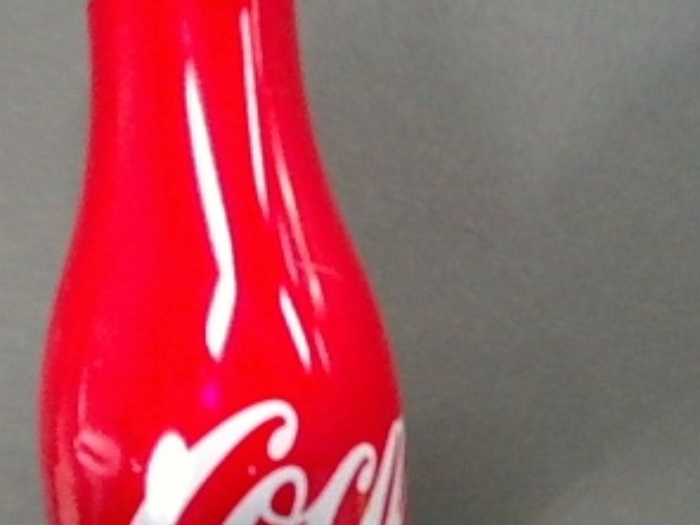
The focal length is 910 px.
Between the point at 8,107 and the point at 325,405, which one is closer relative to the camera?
the point at 325,405

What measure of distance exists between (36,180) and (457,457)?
0.102 metres

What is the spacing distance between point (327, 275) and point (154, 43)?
0.033m

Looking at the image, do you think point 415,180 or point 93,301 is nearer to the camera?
point 93,301

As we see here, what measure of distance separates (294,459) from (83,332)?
0.029 metres

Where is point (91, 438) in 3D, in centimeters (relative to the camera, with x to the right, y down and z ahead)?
(-3.0, 2.0, 10.2)

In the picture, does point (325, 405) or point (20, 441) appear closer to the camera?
point (325, 405)

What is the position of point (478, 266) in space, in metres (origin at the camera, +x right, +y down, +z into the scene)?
(0.026, 0.001, 0.188)

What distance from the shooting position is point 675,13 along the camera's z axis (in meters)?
0.188

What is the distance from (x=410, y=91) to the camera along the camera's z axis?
0.183m

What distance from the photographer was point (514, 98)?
18.5 cm

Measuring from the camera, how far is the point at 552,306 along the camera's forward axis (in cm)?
19.1

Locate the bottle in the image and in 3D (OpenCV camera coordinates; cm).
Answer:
(221, 426), at (-1.4, 1.8, 10.0)

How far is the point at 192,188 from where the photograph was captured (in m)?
0.103

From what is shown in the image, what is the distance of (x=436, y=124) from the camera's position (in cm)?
18.4

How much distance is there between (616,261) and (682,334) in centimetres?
2.2

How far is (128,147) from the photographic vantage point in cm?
10.4

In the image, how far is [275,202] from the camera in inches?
4.17
